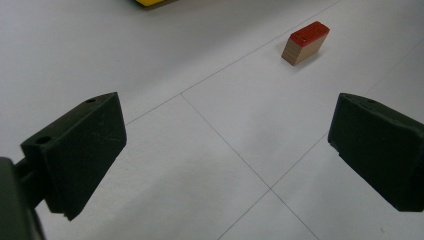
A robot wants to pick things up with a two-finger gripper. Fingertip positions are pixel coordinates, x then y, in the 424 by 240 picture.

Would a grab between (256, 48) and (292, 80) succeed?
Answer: No

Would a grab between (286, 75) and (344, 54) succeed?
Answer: No

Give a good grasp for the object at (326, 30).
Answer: [[286, 38], [318, 62]]

